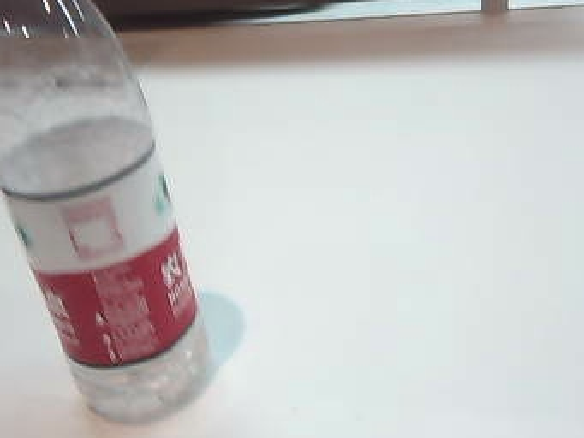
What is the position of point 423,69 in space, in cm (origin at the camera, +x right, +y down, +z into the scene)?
(10.8, -12.2, 63.6)

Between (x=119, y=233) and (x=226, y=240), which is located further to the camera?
(x=226, y=240)

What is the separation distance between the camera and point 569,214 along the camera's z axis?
1.469 ft

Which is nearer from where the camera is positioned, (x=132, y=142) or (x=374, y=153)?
(x=132, y=142)

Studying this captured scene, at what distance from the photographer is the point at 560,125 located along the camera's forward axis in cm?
53.2

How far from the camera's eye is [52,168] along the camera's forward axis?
28.4cm

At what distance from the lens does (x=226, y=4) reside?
2.504 feet

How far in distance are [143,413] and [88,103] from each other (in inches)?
5.87

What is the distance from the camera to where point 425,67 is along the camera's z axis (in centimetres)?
63.9

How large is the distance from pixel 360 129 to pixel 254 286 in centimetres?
18.6

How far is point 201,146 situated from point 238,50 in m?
0.185

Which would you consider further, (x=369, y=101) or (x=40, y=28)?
(x=369, y=101)

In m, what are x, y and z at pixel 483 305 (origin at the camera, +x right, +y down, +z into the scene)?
(0.096, 0.043, 0.393)

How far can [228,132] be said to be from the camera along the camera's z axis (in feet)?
1.934

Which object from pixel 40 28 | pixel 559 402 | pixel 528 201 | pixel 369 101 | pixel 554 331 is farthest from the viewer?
pixel 369 101

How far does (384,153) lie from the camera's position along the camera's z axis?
53.4 centimetres

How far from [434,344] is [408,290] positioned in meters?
0.043

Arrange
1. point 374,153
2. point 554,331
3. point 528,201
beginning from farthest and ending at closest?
point 374,153 > point 528,201 > point 554,331

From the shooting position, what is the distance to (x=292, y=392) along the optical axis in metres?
0.361

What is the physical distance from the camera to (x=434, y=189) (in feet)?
1.603

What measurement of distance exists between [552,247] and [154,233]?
8.82 inches

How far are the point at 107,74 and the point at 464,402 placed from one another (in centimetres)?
20.4

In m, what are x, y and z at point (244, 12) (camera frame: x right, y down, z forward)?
(-0.050, -0.214, 0.800)
